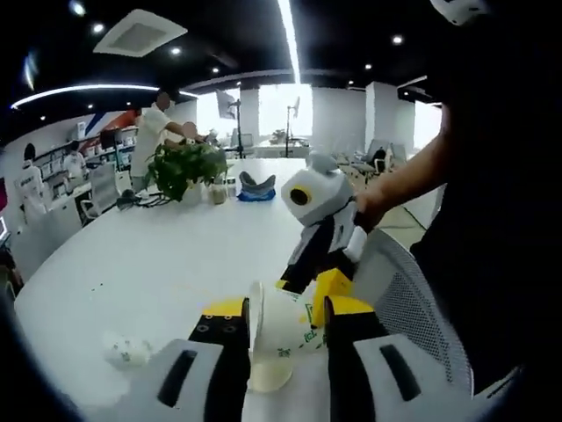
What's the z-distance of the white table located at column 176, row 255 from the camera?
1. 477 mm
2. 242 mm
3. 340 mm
1
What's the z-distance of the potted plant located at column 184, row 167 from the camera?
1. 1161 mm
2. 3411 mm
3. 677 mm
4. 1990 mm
3
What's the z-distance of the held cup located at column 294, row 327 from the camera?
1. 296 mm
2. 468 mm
1
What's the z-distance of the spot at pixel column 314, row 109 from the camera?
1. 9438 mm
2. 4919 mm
2
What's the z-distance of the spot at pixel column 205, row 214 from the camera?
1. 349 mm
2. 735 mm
2
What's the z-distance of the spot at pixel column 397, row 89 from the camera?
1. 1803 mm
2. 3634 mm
2
